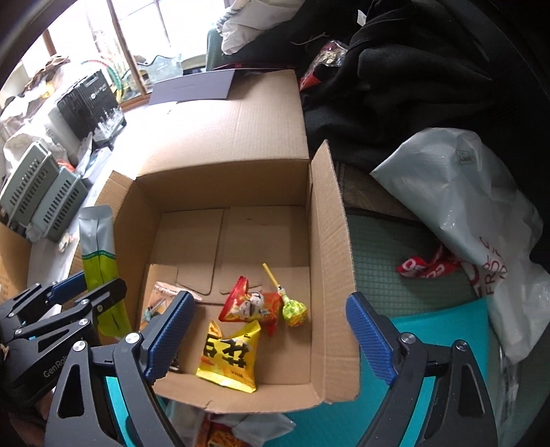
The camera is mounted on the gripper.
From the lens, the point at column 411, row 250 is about twenty-five centimetres away.
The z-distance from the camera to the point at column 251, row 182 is twenty-six centimetres.
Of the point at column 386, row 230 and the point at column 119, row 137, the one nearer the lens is the point at column 386, row 230.
